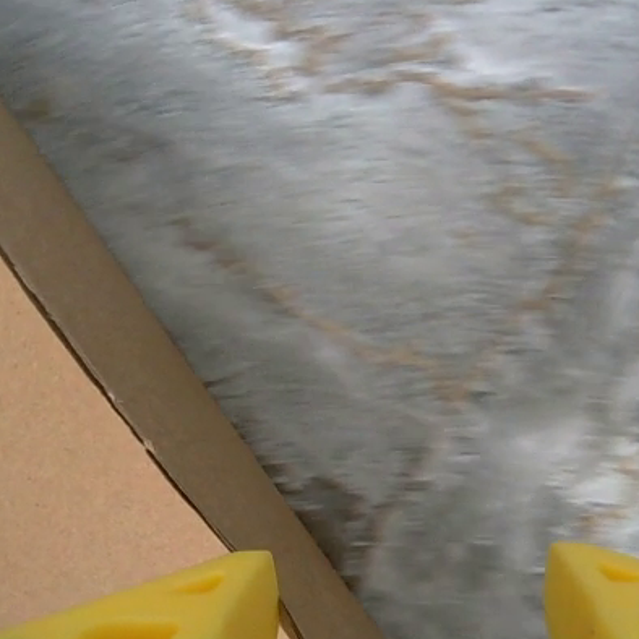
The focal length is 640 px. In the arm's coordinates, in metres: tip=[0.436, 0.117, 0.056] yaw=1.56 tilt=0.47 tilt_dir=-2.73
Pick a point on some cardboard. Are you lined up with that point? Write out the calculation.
Cardboard: at (39, 393)
Where the gripper would land: (450, 502)
Error right in the picture ~ -0.088 m
Error up in the picture ~ 0.024 m
Picture right, in the arm's axes = (cos(yaw), sin(yaw)) = (cos(1.56), sin(1.56)) = (0.011, 1.000)
Picture up, in the arm's axes = (-sin(yaw), cos(yaw)) = (-1.000, 0.011)
Move = error right * picture right + error up * picture up = -0.088 * (0.011, 1.000) + 0.024 * (-1.000, 0.011) = (-0.025, -0.088) m
Target = tip + move = (0.436, 0.117) + (-0.025, -0.088) = (0.411, 0.029) m
Distance to move = sqrt((-0.025)**2 + (-0.088)**2) = 0.091 m
Lined up (within 0.02 m)? 0.091 >= 0.02, so no
